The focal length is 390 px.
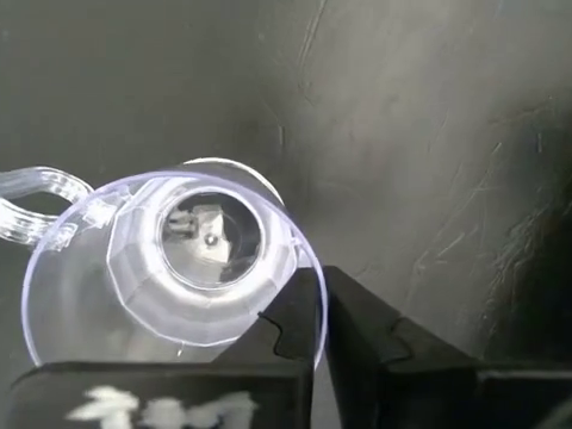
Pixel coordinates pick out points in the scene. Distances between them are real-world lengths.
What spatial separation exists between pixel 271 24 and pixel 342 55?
3.1cm

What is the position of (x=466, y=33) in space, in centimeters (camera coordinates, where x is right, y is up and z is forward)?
(7.4, 7.4, 15.9)

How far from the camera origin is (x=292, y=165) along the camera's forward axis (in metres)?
0.166

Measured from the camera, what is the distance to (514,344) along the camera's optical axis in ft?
0.633

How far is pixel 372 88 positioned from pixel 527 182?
3.27 inches

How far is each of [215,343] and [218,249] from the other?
0.136 feet

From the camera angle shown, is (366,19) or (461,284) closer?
(366,19)

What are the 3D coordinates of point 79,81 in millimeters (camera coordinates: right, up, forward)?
(-83, 54, 154)

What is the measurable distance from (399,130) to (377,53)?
33 millimetres

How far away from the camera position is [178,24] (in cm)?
15.1

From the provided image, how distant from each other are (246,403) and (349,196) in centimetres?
14.1

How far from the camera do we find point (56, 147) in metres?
0.159

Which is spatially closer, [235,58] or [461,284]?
[235,58]

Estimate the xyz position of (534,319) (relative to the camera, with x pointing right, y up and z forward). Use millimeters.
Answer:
(122, -52, 190)

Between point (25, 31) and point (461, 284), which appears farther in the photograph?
point (461, 284)

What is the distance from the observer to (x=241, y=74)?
157mm

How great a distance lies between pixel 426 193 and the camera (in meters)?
0.173

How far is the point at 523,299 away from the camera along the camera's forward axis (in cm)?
18.8

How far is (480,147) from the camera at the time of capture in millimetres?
170

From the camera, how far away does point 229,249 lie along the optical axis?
0.168m
